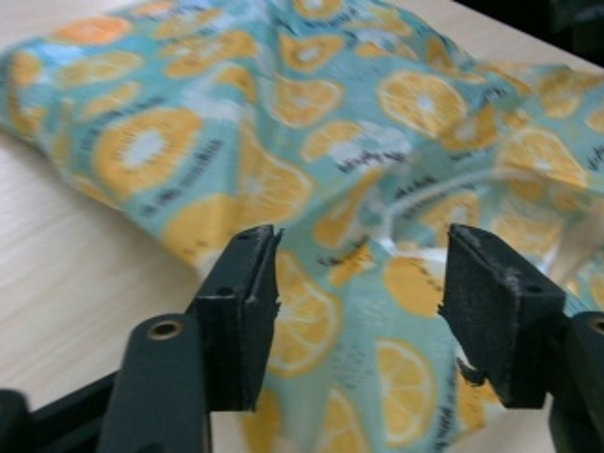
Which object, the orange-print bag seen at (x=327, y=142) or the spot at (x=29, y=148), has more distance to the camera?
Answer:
the spot at (x=29, y=148)
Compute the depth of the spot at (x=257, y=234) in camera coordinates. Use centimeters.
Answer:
9.9 centimeters
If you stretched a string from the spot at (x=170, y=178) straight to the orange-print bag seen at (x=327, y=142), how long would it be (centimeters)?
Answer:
7.6 centimeters
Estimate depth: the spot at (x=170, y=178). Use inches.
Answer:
7.3 inches
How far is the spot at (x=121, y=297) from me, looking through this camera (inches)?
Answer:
8.1 inches
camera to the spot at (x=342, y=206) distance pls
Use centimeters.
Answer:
18.8 centimeters
